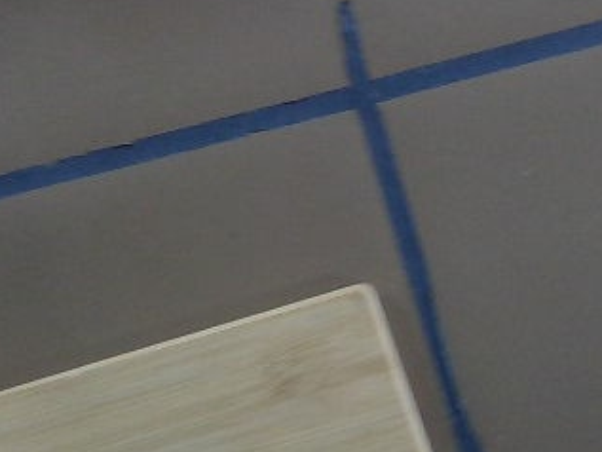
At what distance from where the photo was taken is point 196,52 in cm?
36.8

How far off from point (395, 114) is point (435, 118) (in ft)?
0.054

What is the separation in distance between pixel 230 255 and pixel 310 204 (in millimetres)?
39

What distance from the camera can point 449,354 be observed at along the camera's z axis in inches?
13.88

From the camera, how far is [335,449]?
13.29 inches

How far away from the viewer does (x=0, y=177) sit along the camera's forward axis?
367mm

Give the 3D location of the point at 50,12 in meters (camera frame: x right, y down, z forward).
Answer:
(-0.105, -0.090, 0.372)

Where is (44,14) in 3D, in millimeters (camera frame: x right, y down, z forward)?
(-107, -89, 372)

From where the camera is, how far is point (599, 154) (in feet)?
1.174

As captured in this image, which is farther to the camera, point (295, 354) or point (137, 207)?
point (137, 207)

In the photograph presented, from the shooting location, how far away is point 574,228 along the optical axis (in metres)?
0.355

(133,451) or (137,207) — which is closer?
(133,451)

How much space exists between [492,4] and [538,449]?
0.181 meters

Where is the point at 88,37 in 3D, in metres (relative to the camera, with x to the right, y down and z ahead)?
(-0.089, -0.079, 0.370)

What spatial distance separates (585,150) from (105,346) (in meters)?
0.211

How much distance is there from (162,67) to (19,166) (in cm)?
7.2

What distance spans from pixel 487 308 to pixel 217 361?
0.109 m

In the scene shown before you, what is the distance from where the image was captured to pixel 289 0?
36.8 cm

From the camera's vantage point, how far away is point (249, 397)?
34.1 centimetres

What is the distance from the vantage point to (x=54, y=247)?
1.192 ft
